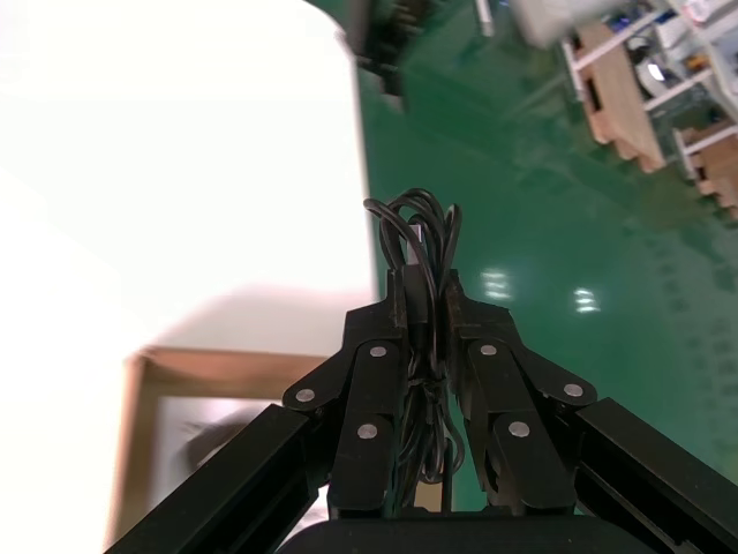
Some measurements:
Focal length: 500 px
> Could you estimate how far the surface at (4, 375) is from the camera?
about 0.29 metres
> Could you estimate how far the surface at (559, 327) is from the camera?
about 2.10 metres
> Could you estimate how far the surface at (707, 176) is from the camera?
about 3.58 metres
